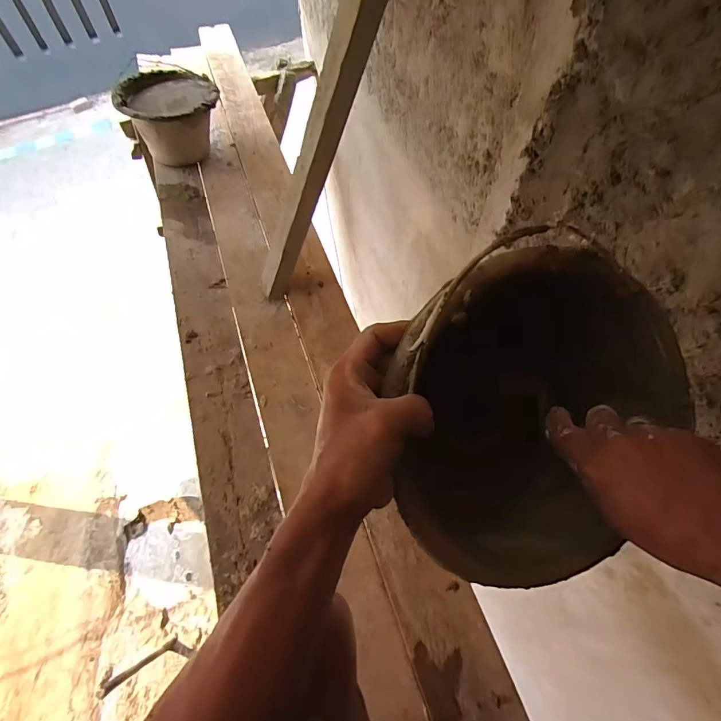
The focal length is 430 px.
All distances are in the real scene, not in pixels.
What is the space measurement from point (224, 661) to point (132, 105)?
1.293 meters

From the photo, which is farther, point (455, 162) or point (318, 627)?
point (455, 162)

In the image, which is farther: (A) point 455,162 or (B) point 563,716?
(B) point 563,716

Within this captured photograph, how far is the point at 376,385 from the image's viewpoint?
0.296 m

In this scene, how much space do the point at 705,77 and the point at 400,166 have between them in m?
0.868

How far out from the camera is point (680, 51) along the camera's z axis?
44.8cm

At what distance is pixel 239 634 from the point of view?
246 millimetres

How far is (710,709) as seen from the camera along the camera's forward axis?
735 mm

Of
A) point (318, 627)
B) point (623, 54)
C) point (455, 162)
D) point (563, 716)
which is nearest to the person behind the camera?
point (318, 627)

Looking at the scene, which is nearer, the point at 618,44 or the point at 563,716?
the point at 618,44

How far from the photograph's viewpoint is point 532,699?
1536 millimetres

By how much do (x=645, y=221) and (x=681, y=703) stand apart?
902 millimetres

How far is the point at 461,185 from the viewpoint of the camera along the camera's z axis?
0.944 meters

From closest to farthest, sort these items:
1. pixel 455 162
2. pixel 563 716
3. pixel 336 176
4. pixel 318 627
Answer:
pixel 318 627, pixel 455 162, pixel 563 716, pixel 336 176

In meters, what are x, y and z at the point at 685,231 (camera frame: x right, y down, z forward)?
(0.384, -0.153, 0.511)

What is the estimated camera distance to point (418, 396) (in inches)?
10.65

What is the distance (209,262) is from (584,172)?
0.775 metres

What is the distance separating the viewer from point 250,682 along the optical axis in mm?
239

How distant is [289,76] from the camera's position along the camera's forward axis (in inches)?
60.82

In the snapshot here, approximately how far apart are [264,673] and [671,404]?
33.7 centimetres

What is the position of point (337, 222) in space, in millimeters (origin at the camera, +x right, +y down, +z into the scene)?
(-105, -621, 1947)

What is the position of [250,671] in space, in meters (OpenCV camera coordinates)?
(-0.061, 0.172, 0.239)

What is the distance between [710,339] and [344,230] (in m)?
1.629
